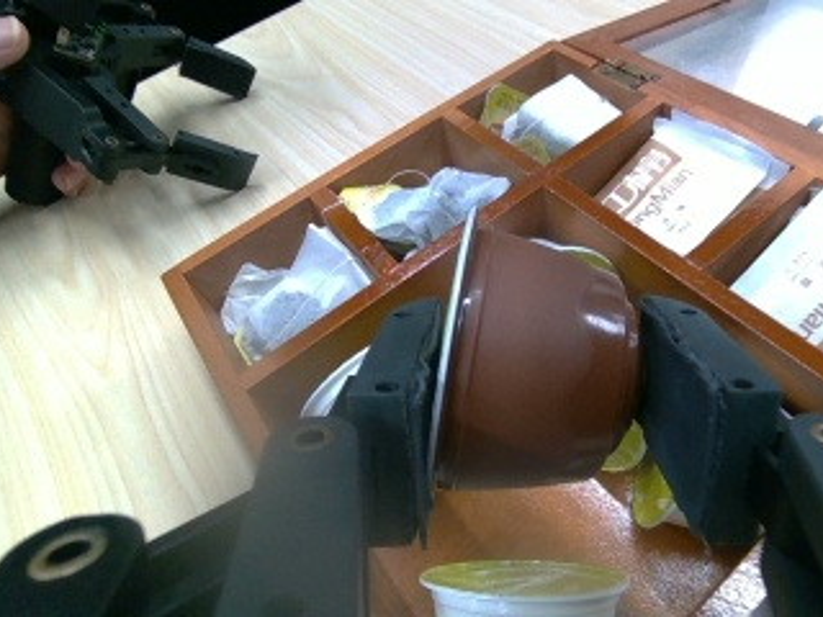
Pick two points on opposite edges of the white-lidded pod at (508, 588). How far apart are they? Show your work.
True size ≈ 4.7 cm
Edge pixels: (425, 588), (626, 588)
Size in the image = 626 - 425 = 201 px
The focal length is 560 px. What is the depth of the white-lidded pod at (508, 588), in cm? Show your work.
Depth = focal length * true size / size in the image = 560 * 4.7 / 201 = 13.1 cm
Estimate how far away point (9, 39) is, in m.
0.243
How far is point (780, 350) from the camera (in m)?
0.147
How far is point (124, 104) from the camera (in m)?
0.267
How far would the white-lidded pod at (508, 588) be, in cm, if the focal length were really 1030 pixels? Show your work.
Depth = focal length * true size / size in the image = 1030 * 4.7 / 201 = 24.1 cm
